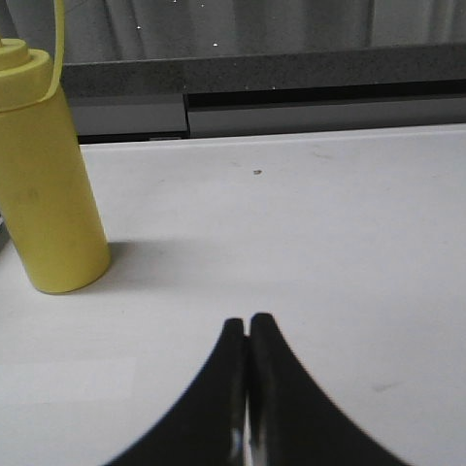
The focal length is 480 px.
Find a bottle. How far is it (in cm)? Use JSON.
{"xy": [13, 112], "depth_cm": 27.4}
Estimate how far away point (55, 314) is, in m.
0.339
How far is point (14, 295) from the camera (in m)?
0.358
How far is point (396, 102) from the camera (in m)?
0.558
